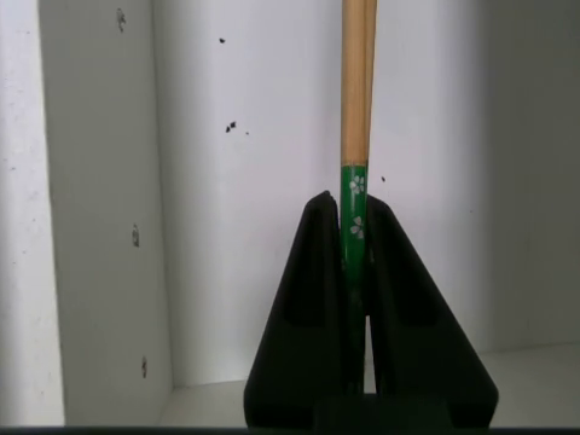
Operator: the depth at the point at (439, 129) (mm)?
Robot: 247mm or so.
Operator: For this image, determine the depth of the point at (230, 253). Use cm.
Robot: Close to 25.0cm.
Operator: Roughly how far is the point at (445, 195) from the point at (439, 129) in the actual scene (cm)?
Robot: I'd say 4.2cm.
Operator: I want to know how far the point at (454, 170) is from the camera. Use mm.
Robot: Depth: 248mm.
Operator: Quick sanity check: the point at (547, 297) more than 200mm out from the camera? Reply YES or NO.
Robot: YES
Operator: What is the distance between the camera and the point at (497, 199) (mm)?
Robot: Roughly 248mm.
